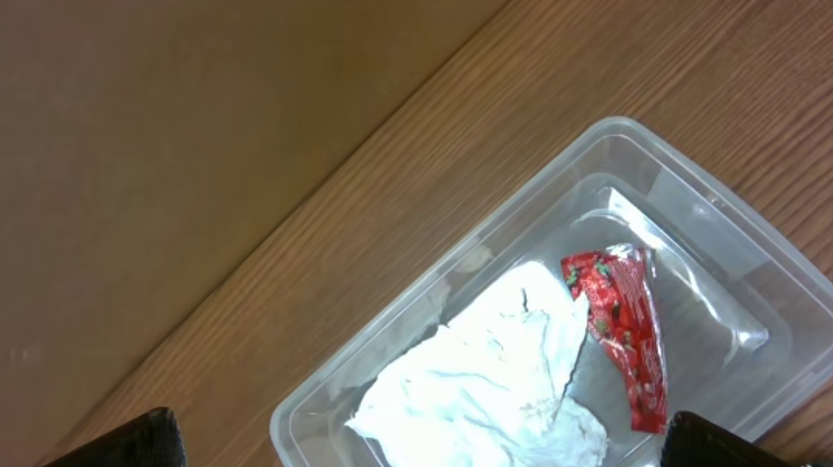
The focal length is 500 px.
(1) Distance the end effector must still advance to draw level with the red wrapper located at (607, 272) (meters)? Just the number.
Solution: 0.259
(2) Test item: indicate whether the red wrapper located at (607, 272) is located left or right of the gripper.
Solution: right
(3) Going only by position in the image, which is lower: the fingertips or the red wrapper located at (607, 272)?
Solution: the fingertips
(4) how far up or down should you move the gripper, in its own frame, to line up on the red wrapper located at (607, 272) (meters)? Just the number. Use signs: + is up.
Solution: -0.096
